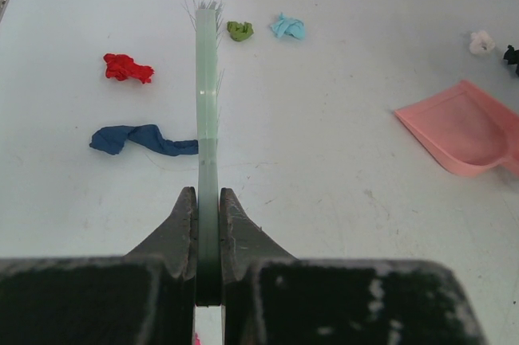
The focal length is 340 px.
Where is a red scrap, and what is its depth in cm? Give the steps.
Pixel: (122, 68)
Edges: (107, 66), (153, 70)
Apparent size = √((153 − 107)² + (70 − 66)²) = 46 px
Physical size ≈ 6.2 cm
Distance = focal length × physical size / apparent size = 340 × 6.2 / 46 = 45.8 cm
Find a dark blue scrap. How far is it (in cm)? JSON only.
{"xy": [108, 139], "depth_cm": 41.2}
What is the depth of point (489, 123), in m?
0.47
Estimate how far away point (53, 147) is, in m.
0.41
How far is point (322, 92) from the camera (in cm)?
48.3
